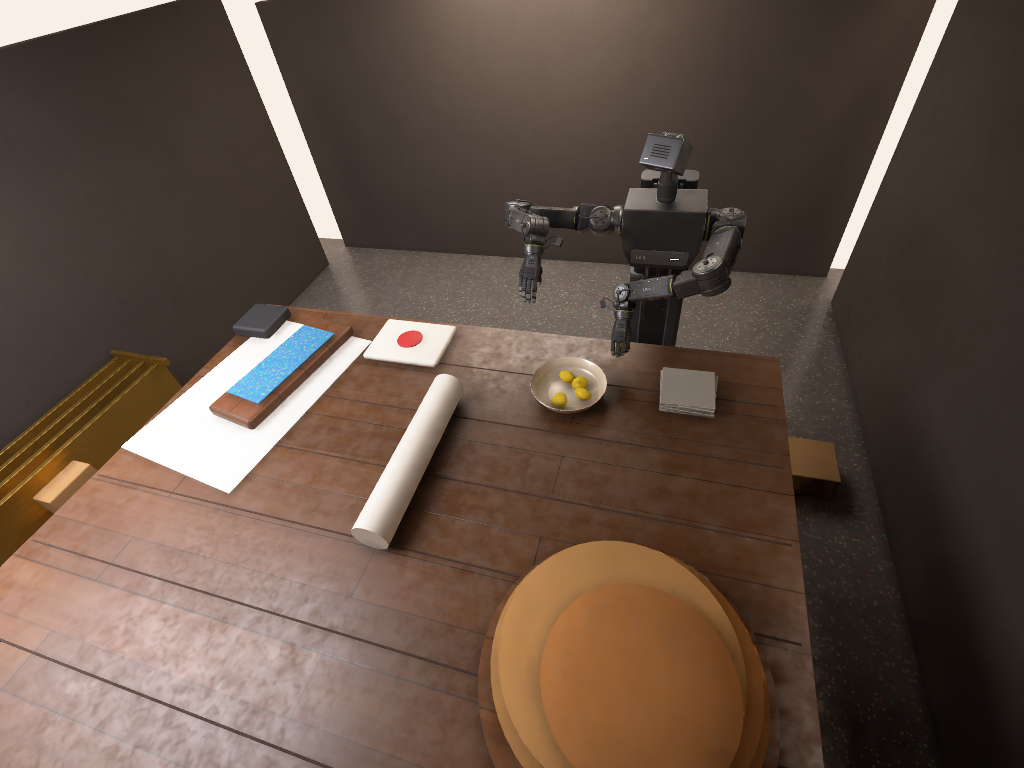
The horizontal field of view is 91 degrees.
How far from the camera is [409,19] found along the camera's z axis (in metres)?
2.950

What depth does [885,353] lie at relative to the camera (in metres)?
2.302

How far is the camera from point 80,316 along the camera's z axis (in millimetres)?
2410

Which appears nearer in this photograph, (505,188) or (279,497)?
(279,497)

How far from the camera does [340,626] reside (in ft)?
4.138

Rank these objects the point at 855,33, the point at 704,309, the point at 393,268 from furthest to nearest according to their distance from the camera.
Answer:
1. the point at 393,268
2. the point at 704,309
3. the point at 855,33

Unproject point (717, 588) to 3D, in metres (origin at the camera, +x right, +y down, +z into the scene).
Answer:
(0.500, 0.497, 1.216)

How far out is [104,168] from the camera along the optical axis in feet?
7.963

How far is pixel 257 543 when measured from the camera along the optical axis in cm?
145.4

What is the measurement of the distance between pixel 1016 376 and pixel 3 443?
3.769 meters

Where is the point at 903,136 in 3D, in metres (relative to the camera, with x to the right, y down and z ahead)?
(1.895, -1.198, 2.421)

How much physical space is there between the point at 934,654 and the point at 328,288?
3.939m

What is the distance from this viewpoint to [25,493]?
2.029m

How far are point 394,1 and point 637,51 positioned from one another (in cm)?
143.7

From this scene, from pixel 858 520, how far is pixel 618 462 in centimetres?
134.1

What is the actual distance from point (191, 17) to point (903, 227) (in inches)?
149.91

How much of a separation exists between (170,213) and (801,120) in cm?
352.6

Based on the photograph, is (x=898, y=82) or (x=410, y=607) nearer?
(x=410, y=607)

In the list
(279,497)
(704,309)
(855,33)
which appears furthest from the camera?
(704,309)

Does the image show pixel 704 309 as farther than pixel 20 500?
Yes

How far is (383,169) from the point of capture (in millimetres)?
3694

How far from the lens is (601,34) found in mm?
2738

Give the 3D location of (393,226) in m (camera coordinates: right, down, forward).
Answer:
(-0.955, -1.269, 4.029)
